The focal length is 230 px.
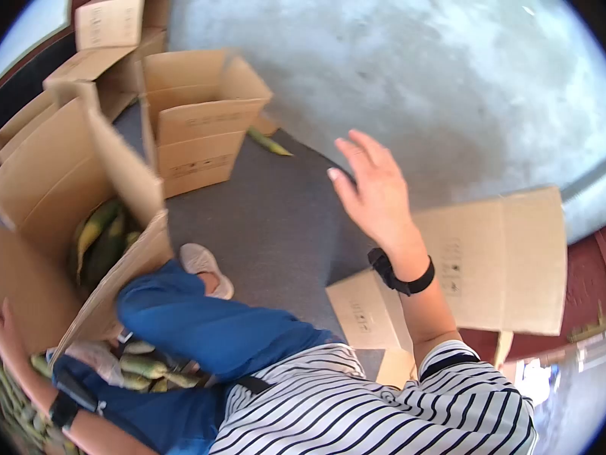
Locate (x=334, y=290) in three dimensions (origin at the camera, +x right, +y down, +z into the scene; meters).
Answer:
(0.131, 0.263, 0.945)

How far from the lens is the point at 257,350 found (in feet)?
1.164

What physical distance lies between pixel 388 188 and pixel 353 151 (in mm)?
62

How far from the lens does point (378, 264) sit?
1.075 feet

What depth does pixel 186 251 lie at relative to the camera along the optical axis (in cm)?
73.9

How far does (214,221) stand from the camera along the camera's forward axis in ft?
2.961

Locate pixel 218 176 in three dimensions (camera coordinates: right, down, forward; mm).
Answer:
(-338, -206, 877)

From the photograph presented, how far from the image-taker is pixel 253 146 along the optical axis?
3.510ft

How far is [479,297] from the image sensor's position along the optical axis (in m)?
0.426

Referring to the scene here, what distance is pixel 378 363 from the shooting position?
3.362 ft

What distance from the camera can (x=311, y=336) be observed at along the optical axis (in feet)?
1.376

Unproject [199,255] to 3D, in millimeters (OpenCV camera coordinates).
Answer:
(-354, 93, 741)

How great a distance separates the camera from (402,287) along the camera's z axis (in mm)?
279
